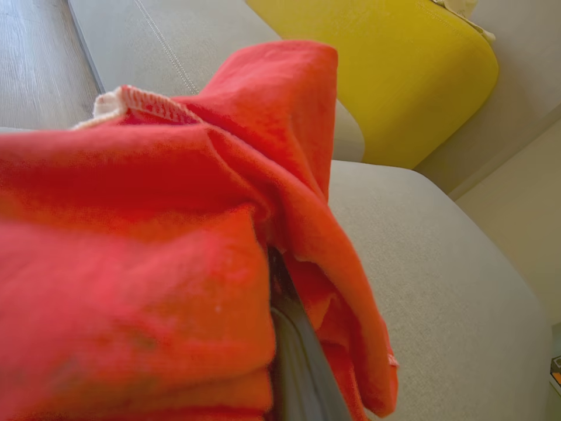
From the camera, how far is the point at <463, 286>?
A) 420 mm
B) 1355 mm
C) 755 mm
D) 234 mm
A)

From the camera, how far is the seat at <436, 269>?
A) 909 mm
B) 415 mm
B)

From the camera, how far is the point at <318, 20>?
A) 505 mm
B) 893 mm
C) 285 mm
B)

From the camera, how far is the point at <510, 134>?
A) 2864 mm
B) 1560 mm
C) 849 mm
C)

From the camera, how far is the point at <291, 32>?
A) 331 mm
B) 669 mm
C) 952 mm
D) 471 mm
C)

